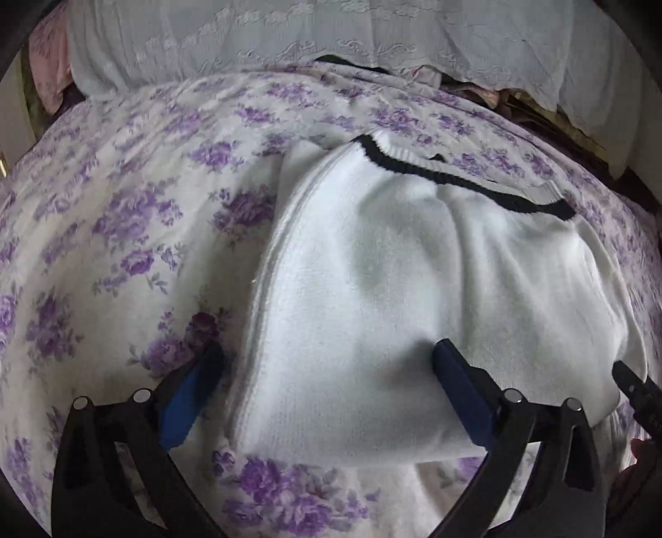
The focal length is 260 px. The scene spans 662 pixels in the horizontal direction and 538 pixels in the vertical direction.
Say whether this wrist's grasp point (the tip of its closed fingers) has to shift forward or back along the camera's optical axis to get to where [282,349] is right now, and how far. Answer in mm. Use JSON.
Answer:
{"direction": "back", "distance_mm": 38}

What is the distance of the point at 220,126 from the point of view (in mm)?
227

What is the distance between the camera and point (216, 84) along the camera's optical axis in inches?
12.81

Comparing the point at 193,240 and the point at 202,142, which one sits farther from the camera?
the point at 202,142

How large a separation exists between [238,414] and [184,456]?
4.5cm

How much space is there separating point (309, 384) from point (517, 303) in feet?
0.393

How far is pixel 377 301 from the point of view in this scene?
0.116 metres

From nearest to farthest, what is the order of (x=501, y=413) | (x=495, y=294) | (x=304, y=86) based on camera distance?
(x=501, y=413), (x=495, y=294), (x=304, y=86)

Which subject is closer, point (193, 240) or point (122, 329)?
point (122, 329)

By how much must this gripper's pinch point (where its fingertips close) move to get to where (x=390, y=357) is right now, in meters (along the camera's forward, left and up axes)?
(-0.028, -0.027, -0.002)

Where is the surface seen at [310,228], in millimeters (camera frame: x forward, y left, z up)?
(128, 8, 22)

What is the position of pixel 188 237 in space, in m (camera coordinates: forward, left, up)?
(0.140, 0.087, 0.021)

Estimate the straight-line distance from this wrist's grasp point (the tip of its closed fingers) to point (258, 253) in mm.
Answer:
62

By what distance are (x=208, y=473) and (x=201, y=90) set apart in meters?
0.492

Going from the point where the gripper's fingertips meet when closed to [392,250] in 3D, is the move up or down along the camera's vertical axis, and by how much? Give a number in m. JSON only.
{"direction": "up", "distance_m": 0.046}

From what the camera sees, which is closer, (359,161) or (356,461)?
(356,461)

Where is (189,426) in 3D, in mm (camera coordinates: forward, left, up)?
(69, 50, -56)

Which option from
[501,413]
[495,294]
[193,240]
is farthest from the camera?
[193,240]

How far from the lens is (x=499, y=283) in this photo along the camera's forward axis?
0.398 feet

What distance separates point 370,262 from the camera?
128 mm

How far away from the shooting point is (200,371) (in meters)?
0.086

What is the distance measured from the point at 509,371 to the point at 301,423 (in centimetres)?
10.6

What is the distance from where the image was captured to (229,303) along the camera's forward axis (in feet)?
0.407

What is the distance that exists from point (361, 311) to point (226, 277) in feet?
0.248

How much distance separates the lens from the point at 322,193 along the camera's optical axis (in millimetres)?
141

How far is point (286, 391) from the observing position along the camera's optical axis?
0.087 m

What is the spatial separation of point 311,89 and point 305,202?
1.040ft
